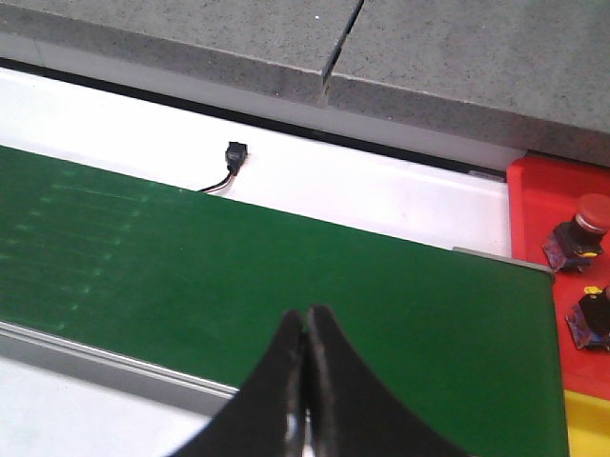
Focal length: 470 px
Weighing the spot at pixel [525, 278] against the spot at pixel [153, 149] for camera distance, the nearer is the spot at pixel [525, 278].
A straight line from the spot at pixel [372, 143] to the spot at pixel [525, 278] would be 0.24 metres long.
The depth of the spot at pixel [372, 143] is 0.54 metres.
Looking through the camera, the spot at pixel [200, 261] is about 0.35 metres away.
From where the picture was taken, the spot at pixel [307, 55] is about 0.49 metres away.
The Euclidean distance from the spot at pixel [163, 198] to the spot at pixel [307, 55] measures 0.22 metres.
